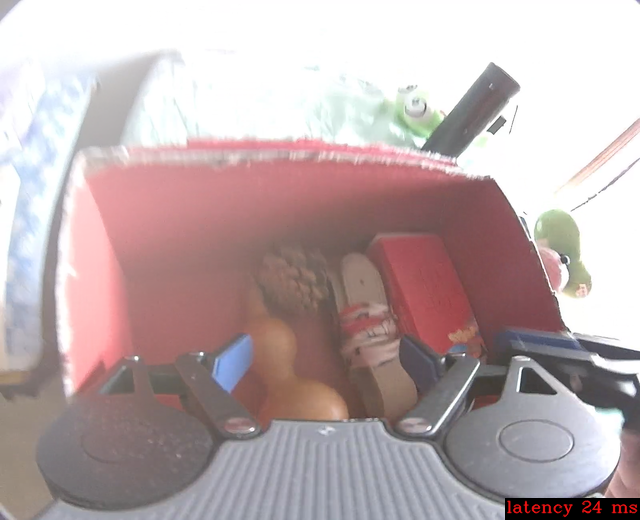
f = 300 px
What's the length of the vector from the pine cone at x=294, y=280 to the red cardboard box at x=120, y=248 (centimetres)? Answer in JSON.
{"answer_cm": 12.0}
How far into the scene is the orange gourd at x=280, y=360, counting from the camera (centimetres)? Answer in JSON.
{"answer_cm": 17.9}
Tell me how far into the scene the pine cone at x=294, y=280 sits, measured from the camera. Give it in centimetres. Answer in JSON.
{"answer_cm": 20.7}
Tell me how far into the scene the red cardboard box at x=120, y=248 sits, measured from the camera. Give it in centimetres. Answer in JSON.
{"answer_cm": 15.0}
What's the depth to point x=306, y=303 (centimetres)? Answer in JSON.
{"answer_cm": 21.0}
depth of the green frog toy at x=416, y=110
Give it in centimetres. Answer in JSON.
{"answer_cm": 42.0}
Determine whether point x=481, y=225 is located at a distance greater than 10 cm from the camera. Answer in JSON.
{"answer": true}
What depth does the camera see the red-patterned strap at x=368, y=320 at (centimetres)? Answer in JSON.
{"answer_cm": 22.0}
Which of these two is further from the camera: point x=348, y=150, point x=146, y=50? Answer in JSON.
{"answer": "point x=146, y=50"}
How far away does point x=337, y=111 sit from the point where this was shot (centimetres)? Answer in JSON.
{"answer_cm": 40.2}
